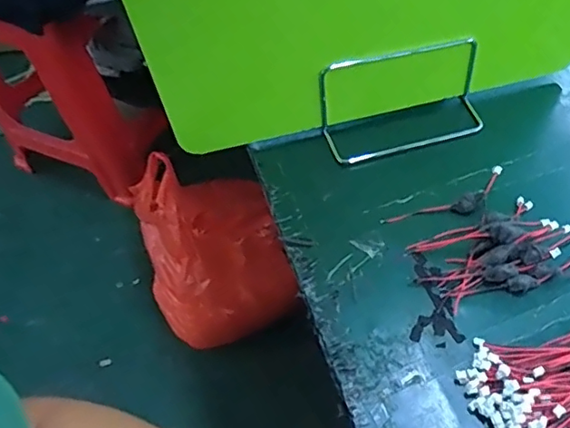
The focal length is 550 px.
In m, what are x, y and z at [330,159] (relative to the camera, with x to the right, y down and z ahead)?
(0.043, -0.049, 0.492)

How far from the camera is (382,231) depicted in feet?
1.464

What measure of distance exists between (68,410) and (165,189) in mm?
650

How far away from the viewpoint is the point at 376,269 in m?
0.430

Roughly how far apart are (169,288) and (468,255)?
29.47 inches

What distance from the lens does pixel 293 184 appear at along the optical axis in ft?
1.581

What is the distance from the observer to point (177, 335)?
1.153 meters

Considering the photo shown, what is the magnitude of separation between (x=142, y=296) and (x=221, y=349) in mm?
214

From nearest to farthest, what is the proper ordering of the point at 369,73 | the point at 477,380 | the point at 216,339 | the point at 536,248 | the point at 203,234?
the point at 477,380
the point at 536,248
the point at 369,73
the point at 203,234
the point at 216,339

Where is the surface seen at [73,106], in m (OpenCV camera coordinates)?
(-0.396, -0.214, 1.177)

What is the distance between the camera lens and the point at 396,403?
371 mm

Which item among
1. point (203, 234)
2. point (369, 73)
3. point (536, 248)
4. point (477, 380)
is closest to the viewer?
point (477, 380)

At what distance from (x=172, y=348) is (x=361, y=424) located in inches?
34.40

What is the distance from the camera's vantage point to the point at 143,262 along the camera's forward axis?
4.067 ft

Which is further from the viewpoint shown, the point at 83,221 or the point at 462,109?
the point at 83,221

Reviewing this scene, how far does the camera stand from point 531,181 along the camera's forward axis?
0.454 m

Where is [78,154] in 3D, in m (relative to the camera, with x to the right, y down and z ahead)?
(-0.414, -0.129, 1.265)

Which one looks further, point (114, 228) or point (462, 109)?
point (114, 228)

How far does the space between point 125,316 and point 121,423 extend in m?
0.909

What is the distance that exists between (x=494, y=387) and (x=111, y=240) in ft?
3.486

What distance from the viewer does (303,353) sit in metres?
1.057

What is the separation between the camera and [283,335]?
1091mm

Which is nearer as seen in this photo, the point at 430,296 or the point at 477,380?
the point at 477,380
